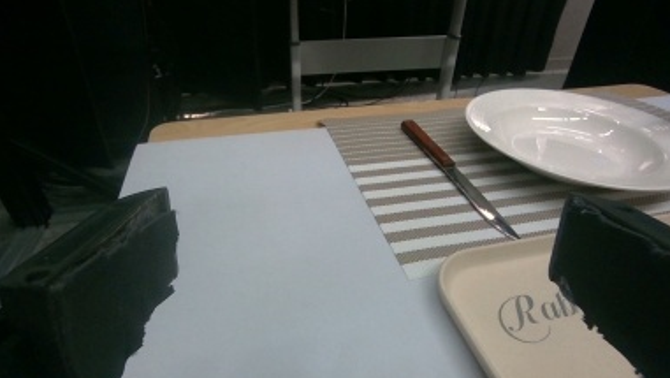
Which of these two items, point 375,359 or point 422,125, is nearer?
point 375,359

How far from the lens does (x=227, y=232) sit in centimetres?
29.1

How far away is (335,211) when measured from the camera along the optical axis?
1.038 feet

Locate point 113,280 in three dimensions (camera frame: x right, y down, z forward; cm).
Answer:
(-3.8, 1.6, 6.4)

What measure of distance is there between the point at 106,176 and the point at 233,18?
80.3 cm

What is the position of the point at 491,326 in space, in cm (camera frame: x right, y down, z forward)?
(9.2, 8.1, 22.5)

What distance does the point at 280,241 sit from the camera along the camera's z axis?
285 millimetres

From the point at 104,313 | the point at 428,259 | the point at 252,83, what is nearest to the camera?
the point at 104,313

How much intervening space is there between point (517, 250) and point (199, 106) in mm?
1914

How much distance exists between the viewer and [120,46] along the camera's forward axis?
1.281 m

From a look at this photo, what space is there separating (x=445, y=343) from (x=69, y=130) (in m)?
1.596

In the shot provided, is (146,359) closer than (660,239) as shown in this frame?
No

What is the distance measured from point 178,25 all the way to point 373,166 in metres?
1.689

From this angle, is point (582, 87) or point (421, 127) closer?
point (421, 127)

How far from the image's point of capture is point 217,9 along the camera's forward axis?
5.029ft

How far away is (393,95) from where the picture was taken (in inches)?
87.85

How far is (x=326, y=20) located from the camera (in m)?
1.805

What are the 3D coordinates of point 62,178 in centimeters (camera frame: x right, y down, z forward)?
(-100.9, -3.9, 137.4)

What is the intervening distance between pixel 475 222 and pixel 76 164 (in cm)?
161.4

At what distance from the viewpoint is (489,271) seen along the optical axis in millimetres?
261

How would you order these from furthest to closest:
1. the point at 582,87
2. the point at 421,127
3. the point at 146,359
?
1. the point at 582,87
2. the point at 421,127
3. the point at 146,359

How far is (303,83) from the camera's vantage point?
7.350 ft

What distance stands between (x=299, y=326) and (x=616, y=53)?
4.979 feet
